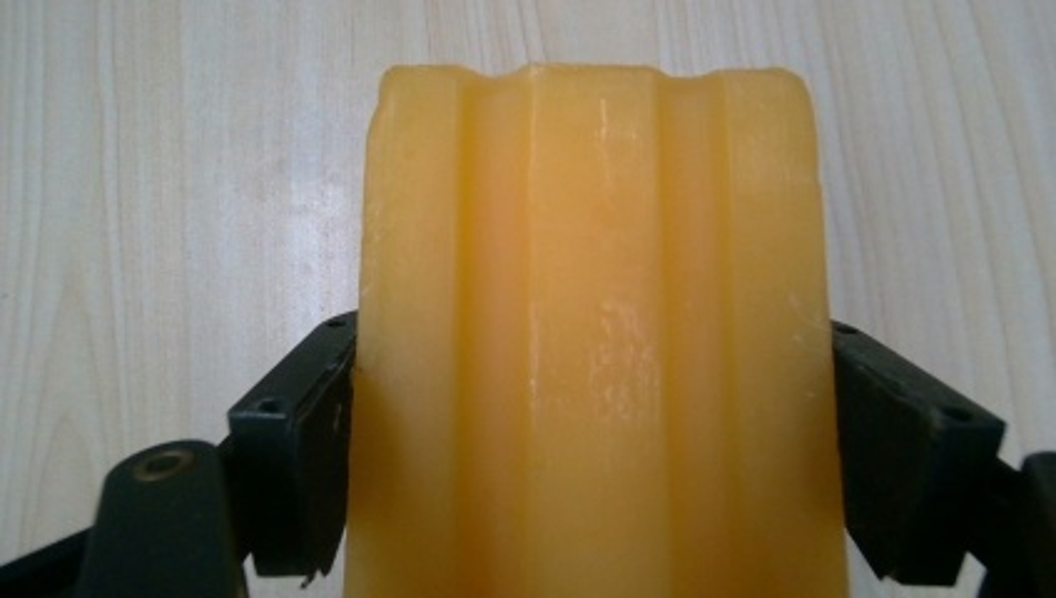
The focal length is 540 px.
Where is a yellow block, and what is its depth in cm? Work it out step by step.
Location: (586, 325)
Endpoints: (357, 331), (830, 331)
Apparent size = 830 − 357 = 473 px
Actual size ≈ 6.7 cm
Distance from the camera = focal length × actual size / apparent size = 540 × 6.7 / 473 = 7.6 cm
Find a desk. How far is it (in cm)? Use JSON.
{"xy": [175, 188], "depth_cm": 17.3}
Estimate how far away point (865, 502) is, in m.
0.074
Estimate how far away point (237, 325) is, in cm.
16.7
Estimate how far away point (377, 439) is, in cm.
7.5
